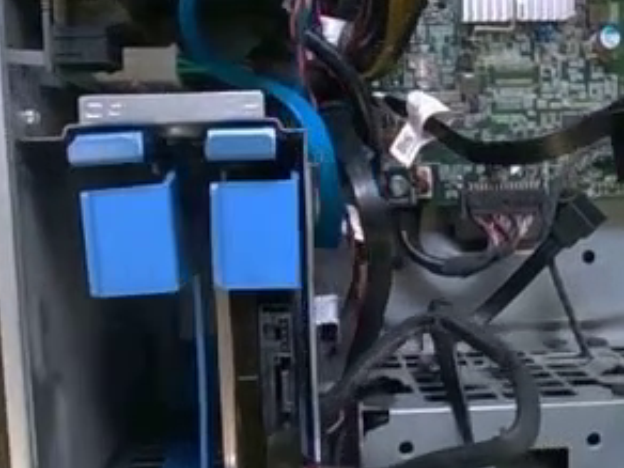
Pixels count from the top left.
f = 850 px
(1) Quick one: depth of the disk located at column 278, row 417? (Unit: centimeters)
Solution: Approximately 20.9 centimeters.
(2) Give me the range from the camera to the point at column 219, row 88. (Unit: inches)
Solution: Maybe 10.7 inches.
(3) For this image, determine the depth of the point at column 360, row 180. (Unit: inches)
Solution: 9.3 inches or so.
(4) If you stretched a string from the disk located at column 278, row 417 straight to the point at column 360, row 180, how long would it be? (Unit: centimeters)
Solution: My estimate is 7.0 centimeters.
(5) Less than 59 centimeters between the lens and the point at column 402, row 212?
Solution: yep
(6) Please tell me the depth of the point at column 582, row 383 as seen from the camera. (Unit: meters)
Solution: Roughly 0.289 meters.
